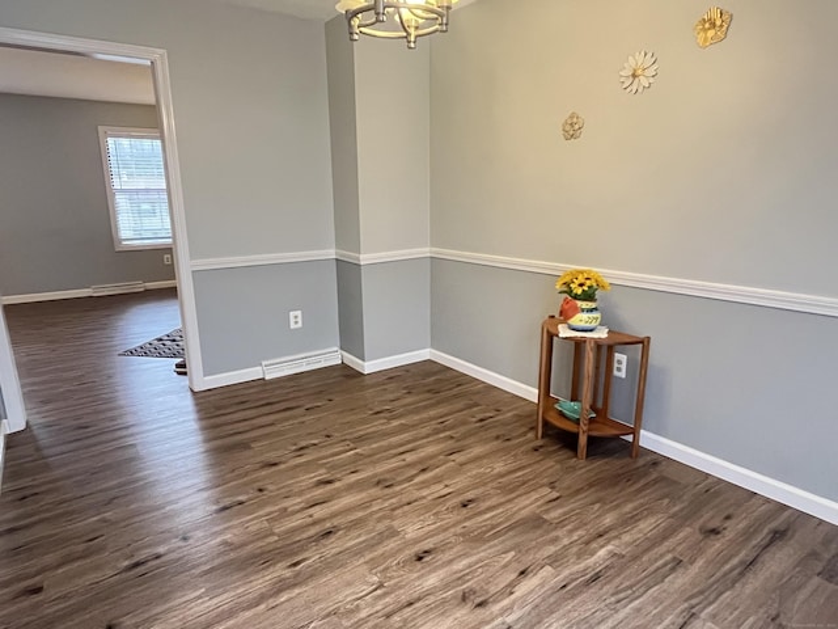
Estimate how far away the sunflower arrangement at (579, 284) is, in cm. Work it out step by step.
Opposite edges: (555, 284), (610, 284)
Physical size ≈ 25.7 cm
Apparent size = 610 - 555 = 55 px
Focal length ≈ 520 px
Depth = focal length × physical size / apparent size = 520 × 25.7 / 55 = 243.0 cm
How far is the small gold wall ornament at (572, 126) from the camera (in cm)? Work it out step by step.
Opposite edges: (572, 112), (572, 140)
Physical size ≈ 14.9 cm
Apparent size = 140 - 112 = 28 px
Depth = focal length × physical size / apparent size = 520 × 14.9 / 28 = 276.7 cm
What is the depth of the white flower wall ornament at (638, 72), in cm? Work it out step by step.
Opposite edges: (638, 51), (638, 93)
Physical size ≈ 19.1 cm
Apparent size = 93 - 51 = 42 px
Depth = focal length × physical size / apparent size = 520 × 19.1 / 42 = 236.5 cm
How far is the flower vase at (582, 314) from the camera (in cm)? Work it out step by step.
Opposite edges: (563, 315), (601, 315)
Physical size ≈ 18.1 cm
Apparent size = 601 - 563 = 38 px
Depth = focal length × physical size / apparent size = 520 × 18.1 / 38 = 247.7 cm
